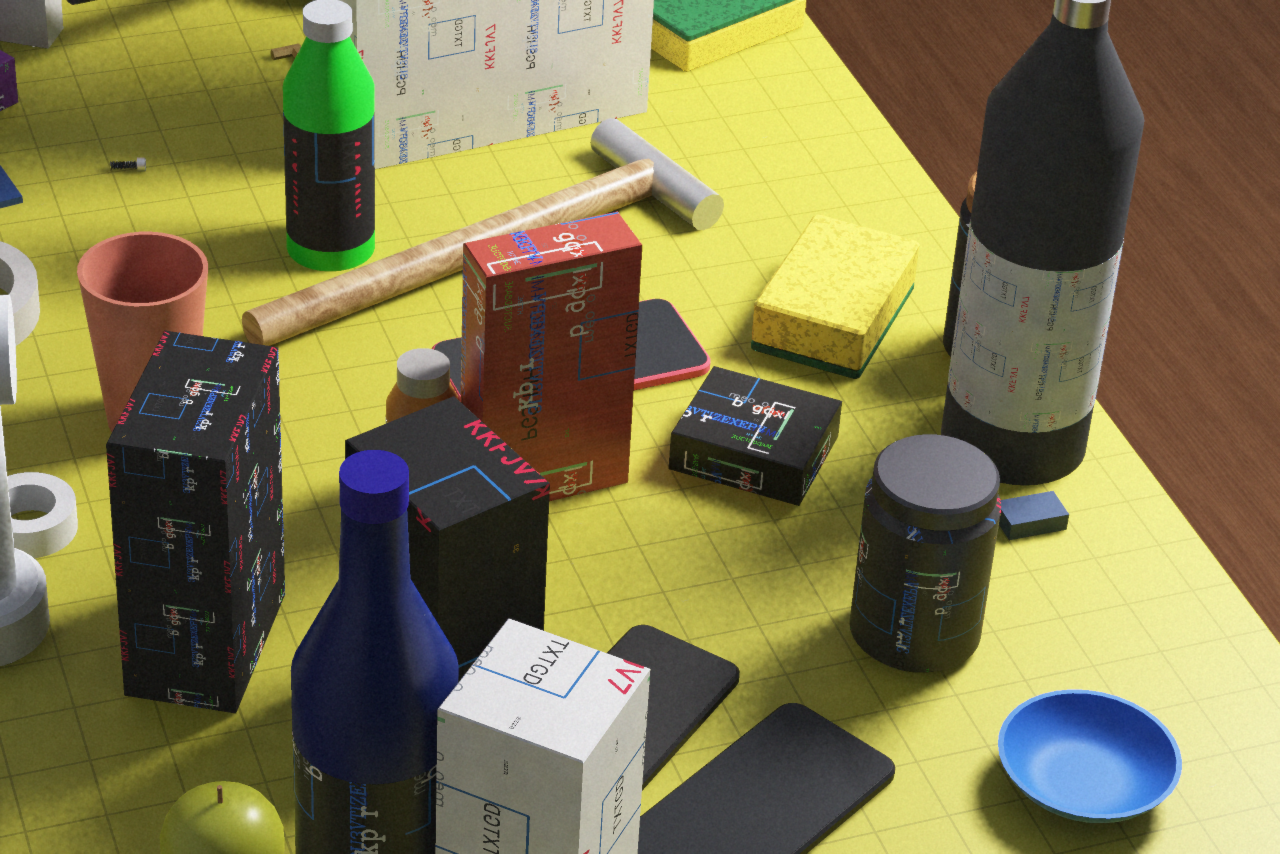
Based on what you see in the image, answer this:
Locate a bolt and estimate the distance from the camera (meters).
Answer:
(136, 164), 2.039 meters

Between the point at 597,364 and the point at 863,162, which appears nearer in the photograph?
the point at 597,364

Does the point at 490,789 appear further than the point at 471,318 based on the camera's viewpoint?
No

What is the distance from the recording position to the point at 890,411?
187.8 cm

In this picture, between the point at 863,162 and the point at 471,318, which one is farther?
the point at 863,162

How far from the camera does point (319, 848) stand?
1431 millimetres

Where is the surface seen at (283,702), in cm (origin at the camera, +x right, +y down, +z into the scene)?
(-19.1, 14.7, 165.0)

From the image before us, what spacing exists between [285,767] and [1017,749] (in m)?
0.386

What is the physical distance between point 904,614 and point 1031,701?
8.2 centimetres

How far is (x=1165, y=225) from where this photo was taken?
3.223 m

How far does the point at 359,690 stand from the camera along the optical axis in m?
1.367

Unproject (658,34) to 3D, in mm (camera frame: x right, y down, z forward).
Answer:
(13, -278, 2182)

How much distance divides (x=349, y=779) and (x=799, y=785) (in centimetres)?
30.5

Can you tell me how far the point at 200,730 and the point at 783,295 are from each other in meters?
0.487

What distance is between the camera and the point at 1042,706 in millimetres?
1649

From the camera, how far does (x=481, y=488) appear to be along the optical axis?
155.1 centimetres

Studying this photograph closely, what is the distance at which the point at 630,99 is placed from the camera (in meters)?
2.118

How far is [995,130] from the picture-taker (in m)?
1.706
